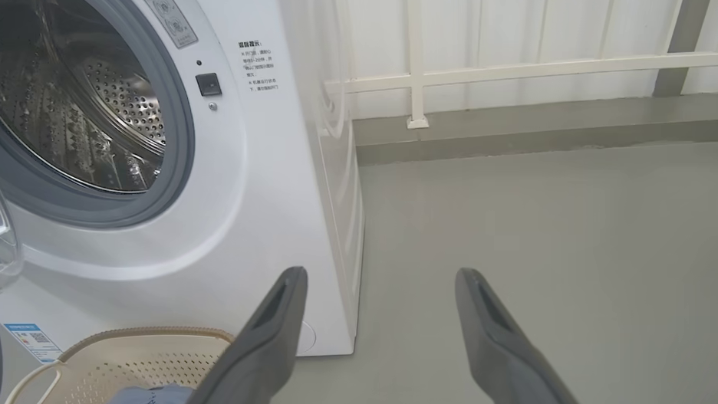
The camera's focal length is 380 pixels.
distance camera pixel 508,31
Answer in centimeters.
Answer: approximately 108.2 cm
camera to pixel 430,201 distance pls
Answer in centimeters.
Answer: approximately 94.8 cm
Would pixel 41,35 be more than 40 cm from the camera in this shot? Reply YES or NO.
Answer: YES
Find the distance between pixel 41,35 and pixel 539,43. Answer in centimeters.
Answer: approximately 111.5 cm
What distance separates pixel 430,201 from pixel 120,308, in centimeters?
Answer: approximately 67.8 cm
